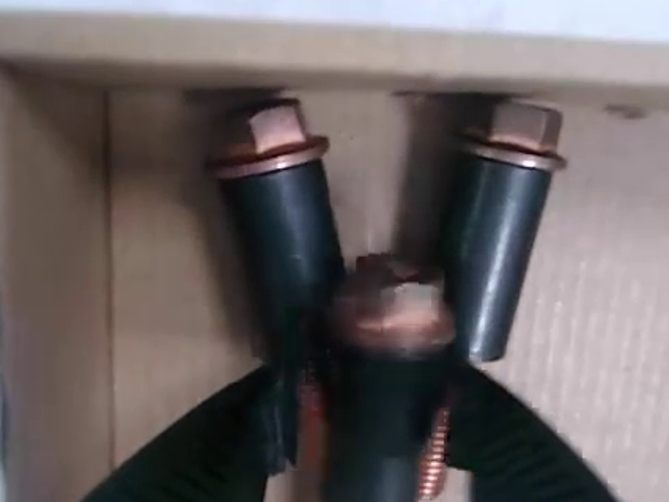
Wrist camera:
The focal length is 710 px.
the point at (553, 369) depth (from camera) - 157mm
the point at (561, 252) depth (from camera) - 151mm
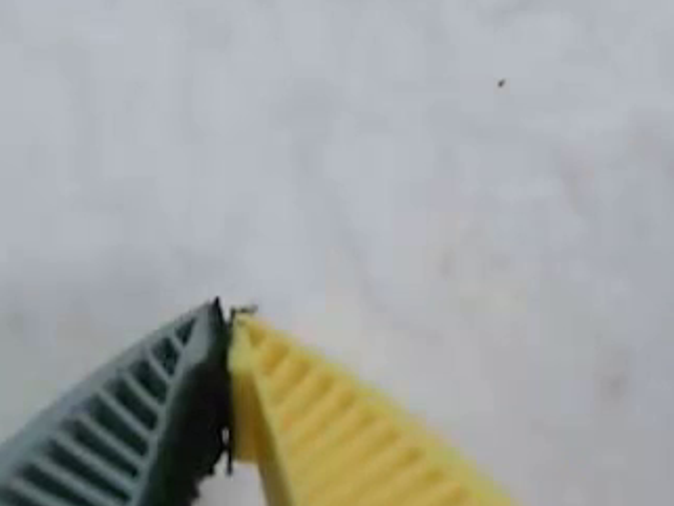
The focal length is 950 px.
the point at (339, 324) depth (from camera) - 140mm
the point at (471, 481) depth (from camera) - 101mm
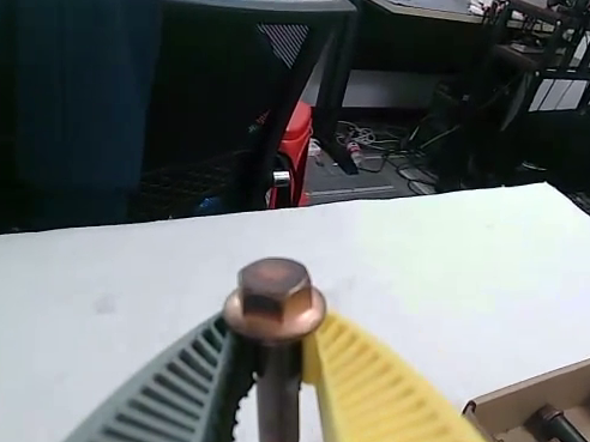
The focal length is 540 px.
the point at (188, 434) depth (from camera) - 89mm
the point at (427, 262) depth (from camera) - 564mm
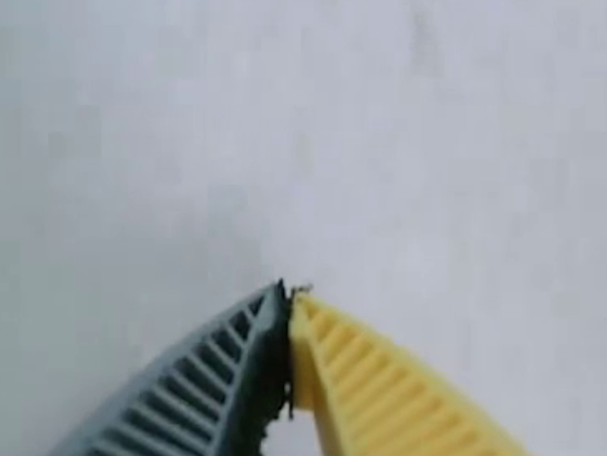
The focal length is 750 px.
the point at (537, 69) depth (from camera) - 186mm
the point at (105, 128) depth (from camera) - 209mm
